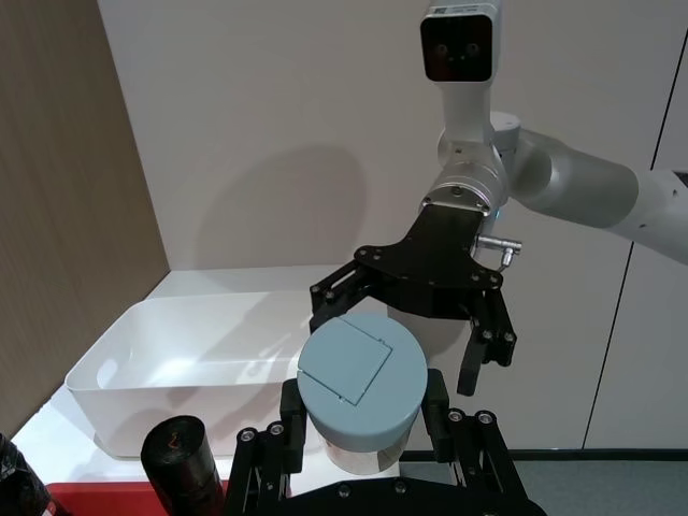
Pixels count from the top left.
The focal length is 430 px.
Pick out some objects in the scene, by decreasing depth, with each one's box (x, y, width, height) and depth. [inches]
white plastic bin: [66, 290, 245, 167]; 25.5 in
black cylindrical container: [141, 416, 83, 100]; 11.6 in

